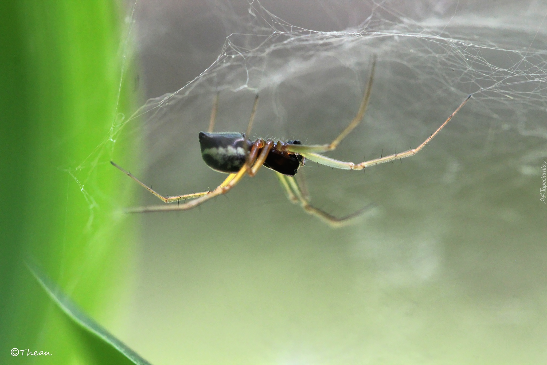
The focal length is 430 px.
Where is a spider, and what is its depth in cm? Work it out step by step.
Location: (274, 158)
Endpoints: (127, 174), (469, 98)
Size in pixels = √((469 - 127)² + (174 - 98)²) = 350 px
True size ≈ 1.9 cm
Depth = focal length × true size / size in pixels = 430 × 1.9 / 350 = 2.3 cm
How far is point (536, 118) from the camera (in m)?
0.029
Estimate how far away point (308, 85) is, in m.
0.033
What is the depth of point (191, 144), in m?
0.033
